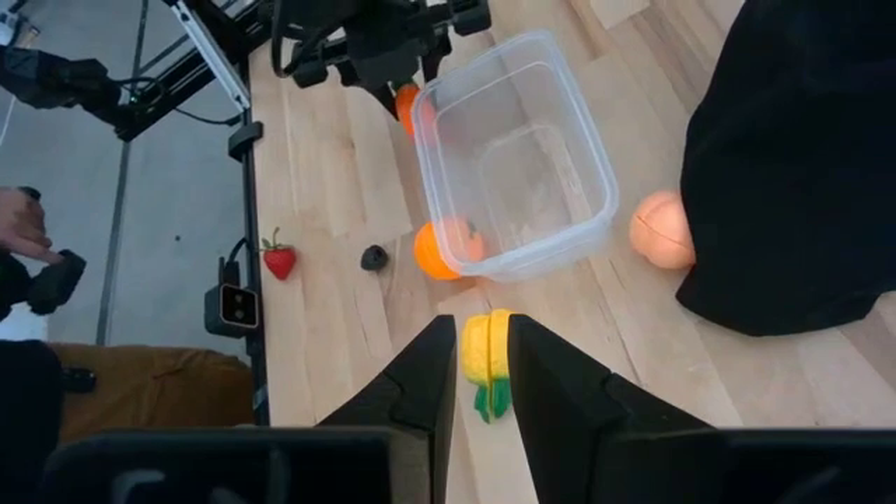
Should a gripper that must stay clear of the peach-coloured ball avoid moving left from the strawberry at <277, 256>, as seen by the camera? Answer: no
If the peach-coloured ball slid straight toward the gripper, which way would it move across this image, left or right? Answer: left
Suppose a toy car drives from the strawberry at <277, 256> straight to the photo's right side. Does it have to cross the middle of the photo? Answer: yes
